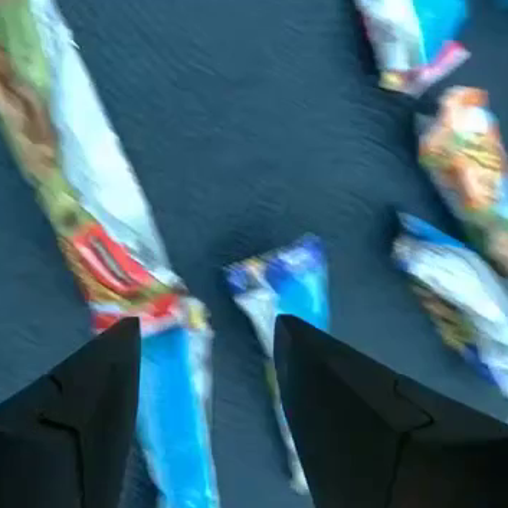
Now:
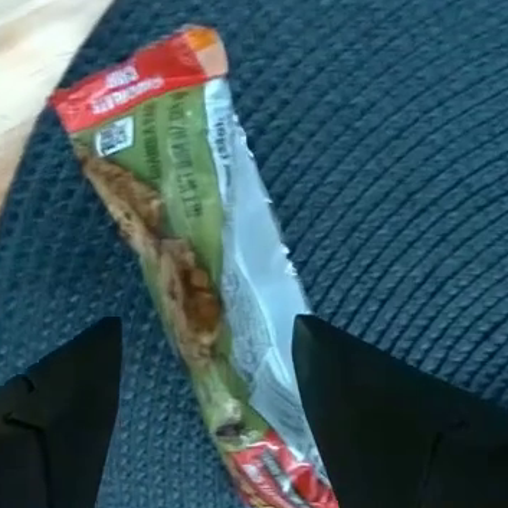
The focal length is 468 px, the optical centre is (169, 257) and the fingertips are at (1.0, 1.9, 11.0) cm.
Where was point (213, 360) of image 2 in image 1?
[54, 169]
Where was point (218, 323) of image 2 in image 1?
[56, 148]
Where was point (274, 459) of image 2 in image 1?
[100, 243]
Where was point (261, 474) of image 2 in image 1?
[92, 255]
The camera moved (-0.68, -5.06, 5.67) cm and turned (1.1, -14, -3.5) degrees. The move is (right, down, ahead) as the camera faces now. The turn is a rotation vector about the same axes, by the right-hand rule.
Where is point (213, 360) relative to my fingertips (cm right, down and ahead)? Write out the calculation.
Match in image 1: (54, 169)
Lens distortion: small
Without the rotation = (54, 169) rotated by (-1.1, 14, 3.5) degrees = (176, 177)
Shift in y = 177 − 360 = -183 px
Pixels from centre = 177 − 257 = -80 px
Depth = (focal length × move down − pixels from centre × move ahead) / shift = (468 × (-5.06) − (-80) × 5.67) / (-183) = (-2368.08 − (-453.6)) / (-183) = -1914.48 / (-183) = 10.5 cm
Right of the camera = (x − centre x) × depth / focal length = (213 − 169) × 10.5 / 468 = 1.0 cm
Down from the camera = (y − centre y) × depth / focal length = (360 − 257) × 10.5 / 468 = 2.3 cm
From the fingertips = (right, down, depth) − fingertips = (1.0, 2.3, 10.5) − (1.0, 1.9, 11.0) = (0.0, 0.4, -0.5) cm
Between the fingers? yes
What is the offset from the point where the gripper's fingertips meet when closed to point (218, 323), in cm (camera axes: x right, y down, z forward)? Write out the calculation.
Match in image 1: (56, 148)
Lens distortion: small
Without the rotation = (56, 148) rotated by (-1.1, 14, 3.5) degrees = (179, 157)
Shift in y = 157 − 323 = -166 px
Pixels from centre = 157 − 257 = -100 px
Depth = (focal length × move down − pixels from centre × move ahead) / shift = (468 × (-5.06) − (-100) × 5.67) / (-166) = (-2368.08 − (-567)) / (-166) = -1801.08 / (-166) = 10.8 cm
Right of the camera = (x − centre x) × depth / focal length = (218 − 169) × 10.8 / 468 = 1.1 cm
Down from the camera = (y − centre y) × depth / focal length = (323 − 257) × 10.8 / 468 = 1.5 cm
From the fingertips = (right, down, depth) − fingertips = (1.1, 1.5, 10.8) − (1.0, 1.9, 11.0) = (0.1, -0.4, -0.2) cm
Between the fingers? yes
